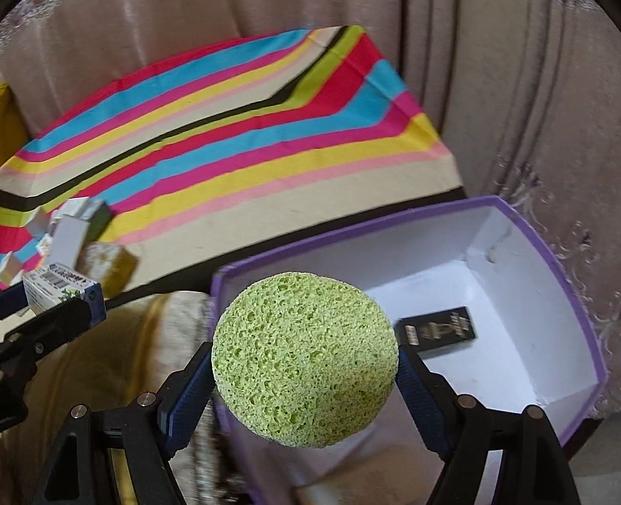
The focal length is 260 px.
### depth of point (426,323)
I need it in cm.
Around 23.8 centimeters

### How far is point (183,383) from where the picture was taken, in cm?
Around 7.7 centimeters

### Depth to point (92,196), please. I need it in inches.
Around 13.0 inches

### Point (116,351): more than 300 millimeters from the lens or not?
No

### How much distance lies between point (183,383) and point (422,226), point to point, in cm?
Around 23.6 centimeters

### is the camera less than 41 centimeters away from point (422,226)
Yes

